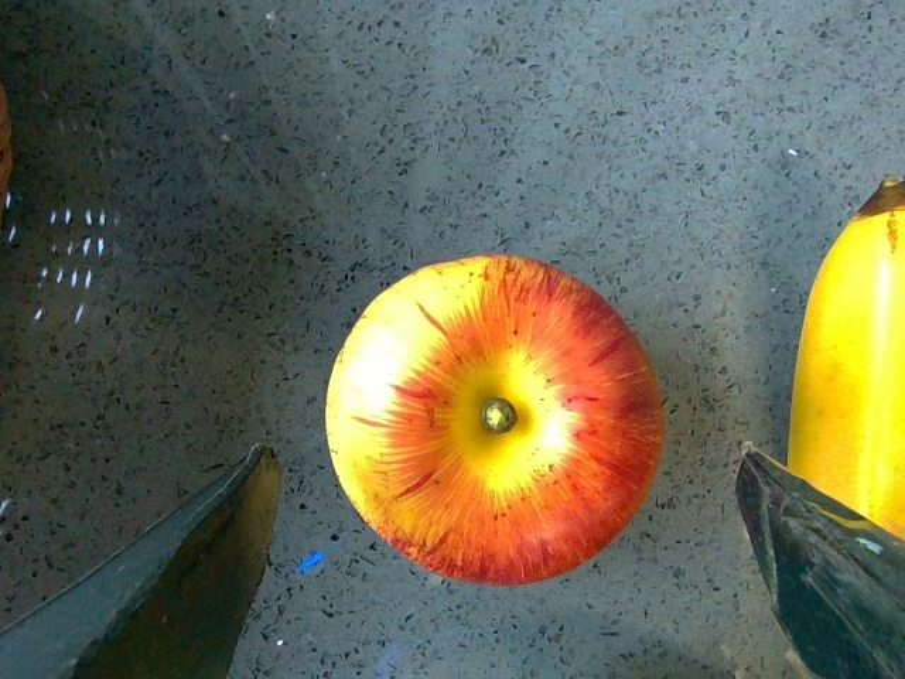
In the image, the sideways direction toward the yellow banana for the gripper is right.
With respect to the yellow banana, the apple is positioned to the left in the frame.
